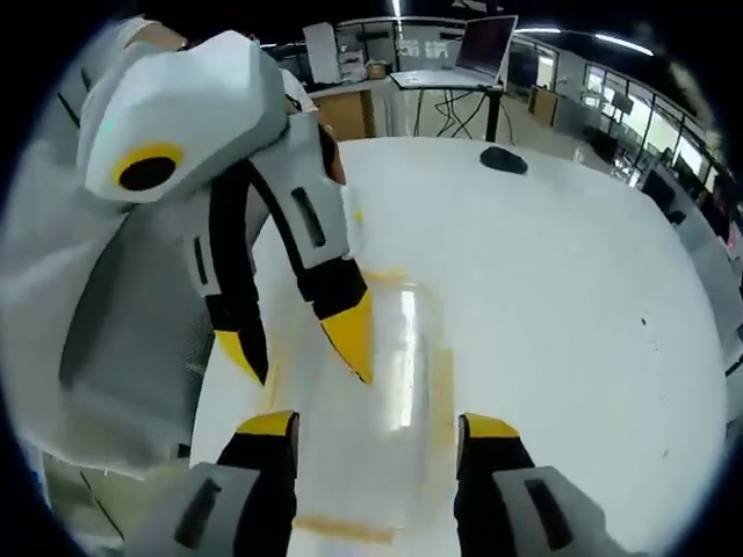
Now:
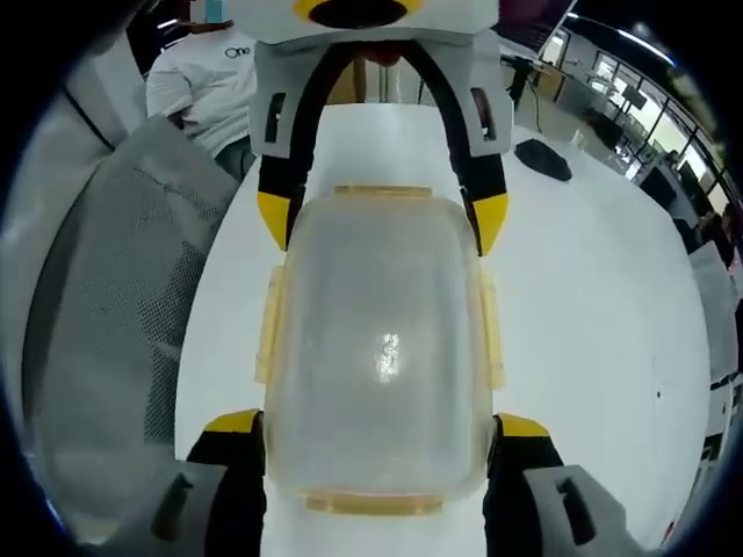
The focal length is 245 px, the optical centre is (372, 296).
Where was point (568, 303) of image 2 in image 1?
[519, 243]
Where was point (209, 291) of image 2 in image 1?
[262, 247]
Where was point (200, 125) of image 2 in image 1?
hidden
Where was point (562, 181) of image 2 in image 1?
[520, 174]
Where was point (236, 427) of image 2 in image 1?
on the gripper
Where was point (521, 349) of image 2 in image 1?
[479, 266]
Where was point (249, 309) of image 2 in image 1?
hidden
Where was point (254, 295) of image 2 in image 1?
hidden
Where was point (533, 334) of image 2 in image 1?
[488, 258]
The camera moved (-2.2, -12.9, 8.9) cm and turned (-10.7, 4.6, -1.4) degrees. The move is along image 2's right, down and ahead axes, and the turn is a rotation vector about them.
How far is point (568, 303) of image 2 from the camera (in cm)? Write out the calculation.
Same point in image 1: (519, 243)
Lens distortion: too large to triangulate
Depth ≈ 19.4 cm
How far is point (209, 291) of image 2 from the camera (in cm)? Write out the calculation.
Same point in image 1: (262, 247)
Lens distortion: too large to triangulate
Depth ≈ 20.4 cm
